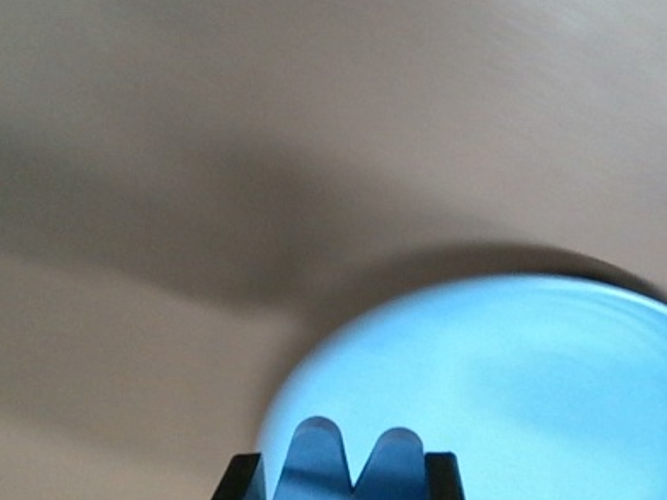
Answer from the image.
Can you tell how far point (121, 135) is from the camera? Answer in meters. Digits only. 0.235
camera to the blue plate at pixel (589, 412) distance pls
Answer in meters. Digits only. 0.251
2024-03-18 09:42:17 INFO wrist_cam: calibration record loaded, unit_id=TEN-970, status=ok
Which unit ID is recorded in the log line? The unit ID is TEN-970.
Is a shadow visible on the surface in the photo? Yes, a shadow is visible.
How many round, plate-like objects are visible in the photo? There is one round, plate-like object visible.
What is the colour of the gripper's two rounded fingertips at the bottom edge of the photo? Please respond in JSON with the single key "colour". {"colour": "blue"}
